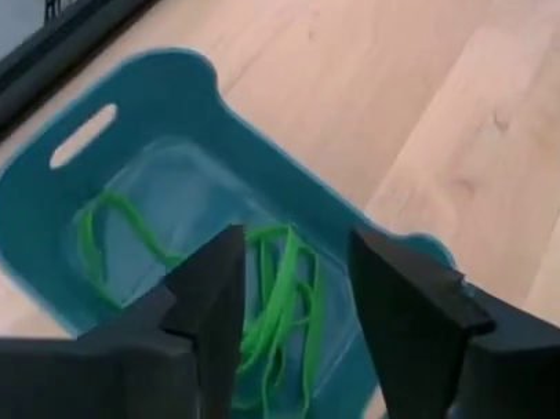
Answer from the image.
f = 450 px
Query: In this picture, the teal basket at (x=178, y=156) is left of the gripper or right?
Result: Left
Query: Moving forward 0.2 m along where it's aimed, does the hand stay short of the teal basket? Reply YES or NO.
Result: NO
